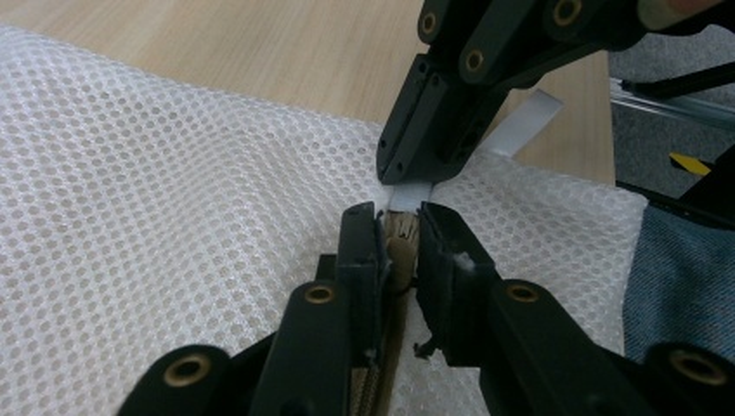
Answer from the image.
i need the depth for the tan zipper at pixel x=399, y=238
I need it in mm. 100
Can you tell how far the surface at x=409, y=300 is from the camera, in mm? 95
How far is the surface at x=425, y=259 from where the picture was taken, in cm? 8.6
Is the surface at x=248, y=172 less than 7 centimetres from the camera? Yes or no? No.
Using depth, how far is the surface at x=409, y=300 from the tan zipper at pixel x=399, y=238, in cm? 1.6
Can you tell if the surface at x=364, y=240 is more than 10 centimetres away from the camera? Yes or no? No.
